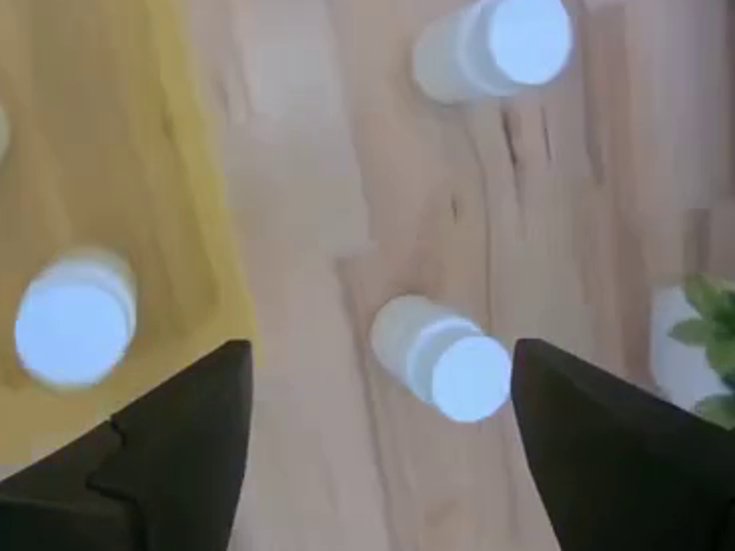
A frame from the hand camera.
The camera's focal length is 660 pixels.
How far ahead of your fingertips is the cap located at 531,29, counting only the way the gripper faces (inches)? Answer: Counting only the direction the gripper points, the cap located at 531,29 is ahead of the jaw tips by 6.3 inches.
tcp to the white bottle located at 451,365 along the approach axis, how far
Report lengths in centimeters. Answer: The white bottle located at 451,365 lies ahead of the gripper tips, along the gripper axis, by 12.7 centimeters.
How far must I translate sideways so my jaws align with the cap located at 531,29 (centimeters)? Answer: The horizontal offset in the image from the tool tip to the cap located at 531,29 is 6.6 centimeters right.
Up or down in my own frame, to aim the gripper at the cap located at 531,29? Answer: In gripper coordinates, the vertical direction toward the cap located at 531,29 is up.
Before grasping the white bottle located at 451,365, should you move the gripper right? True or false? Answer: True
